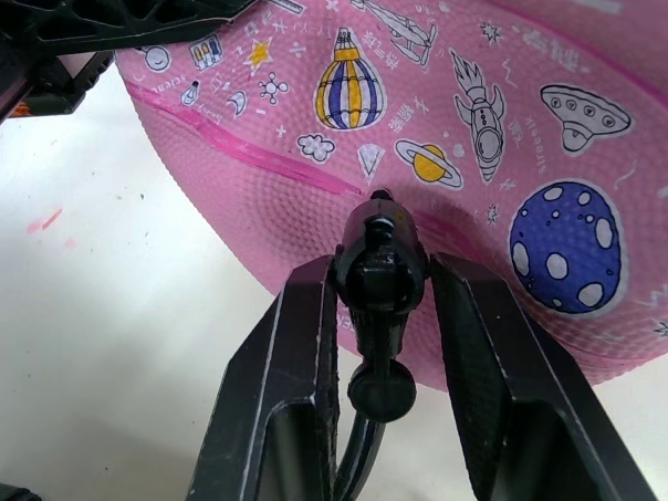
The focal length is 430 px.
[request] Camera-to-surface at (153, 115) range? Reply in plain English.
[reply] Roughly 13.0 cm from the viewpoint.
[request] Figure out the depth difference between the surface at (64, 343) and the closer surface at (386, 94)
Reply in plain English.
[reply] 11.0 cm farther.
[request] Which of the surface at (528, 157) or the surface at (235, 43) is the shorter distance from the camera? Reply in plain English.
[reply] The surface at (528, 157) is the nearer one.
